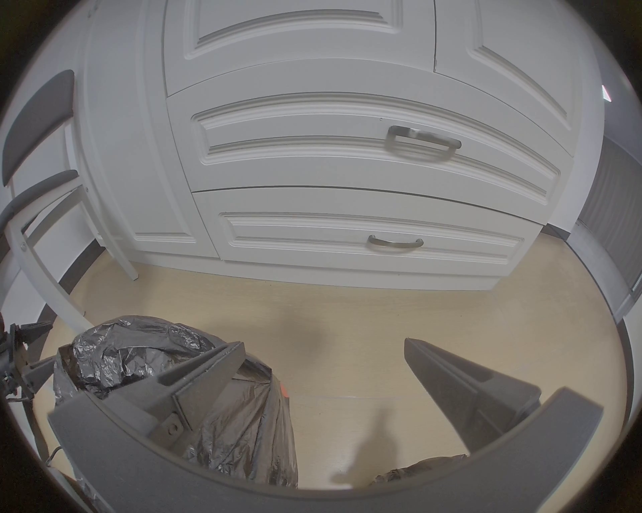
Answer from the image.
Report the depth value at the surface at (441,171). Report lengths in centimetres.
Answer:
Estimated at 21.5 cm.
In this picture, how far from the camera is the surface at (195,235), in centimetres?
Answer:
Depth: 35.4 cm.
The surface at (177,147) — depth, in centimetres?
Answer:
Depth: 21.5 cm.
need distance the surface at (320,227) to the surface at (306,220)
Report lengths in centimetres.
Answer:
Around 2.9 cm, point to point.
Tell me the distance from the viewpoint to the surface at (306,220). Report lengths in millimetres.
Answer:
It's roughly 309 mm from the lens.
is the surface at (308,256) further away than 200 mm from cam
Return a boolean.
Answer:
true
